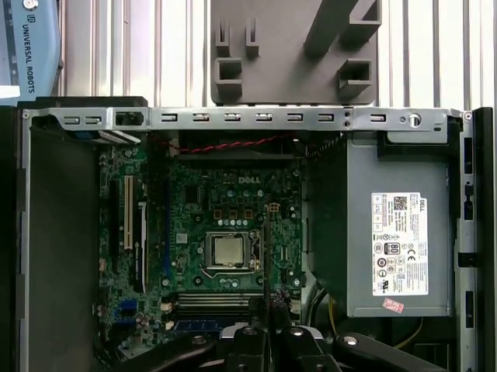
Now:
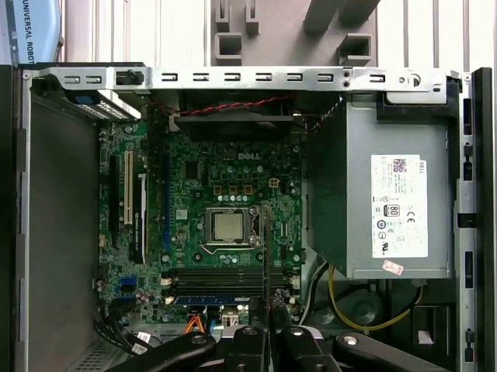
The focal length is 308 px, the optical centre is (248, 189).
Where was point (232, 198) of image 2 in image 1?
[232, 222]
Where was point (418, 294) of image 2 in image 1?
[418, 324]
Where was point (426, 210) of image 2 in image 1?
[427, 248]
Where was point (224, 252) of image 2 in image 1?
[224, 276]
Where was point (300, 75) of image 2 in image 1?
[301, 115]
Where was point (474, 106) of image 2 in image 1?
[475, 145]
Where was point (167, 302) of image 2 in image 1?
[167, 327]
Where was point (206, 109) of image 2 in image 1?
[207, 148]
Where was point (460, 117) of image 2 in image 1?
[461, 156]
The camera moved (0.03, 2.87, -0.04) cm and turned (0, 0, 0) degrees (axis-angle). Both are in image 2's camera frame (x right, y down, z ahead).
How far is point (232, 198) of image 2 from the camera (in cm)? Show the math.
In image 1: (232, 222)
Lens distortion: small
Without the rotation = (232, 222) rotated by (0, 0, 0) degrees = (232, 222)
Disparity in y = 222 - 198 = 24 px
Pixels from centre = 222 - 189 = 33 px
Depth = (focal length * move down - pixels from centre * move ahead) / disparity = (308 * 2.87 - 33 * (-0.04)) / 24 = (883.96 - (-1.32)) / 24 = 885.28 / 24 = 36.9 cm
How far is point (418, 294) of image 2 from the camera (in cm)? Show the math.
In image 1: (418, 324)
Lens distortion: small
Without the rotation = (418, 324) rotated by (0, 0, 0) degrees = (418, 324)
Disparity in y = 324 - 294 = 30 px
Pixels from centre = 324 - 189 = 135 px
Depth = (focal length * move down - pixels from centre * move ahead) / disparity = (308 * 2.87 - 135 * (-0.04)) / 30 = (883.96 - (-5.4)) / 30 = 889.36 / 30 = 29.6 cm
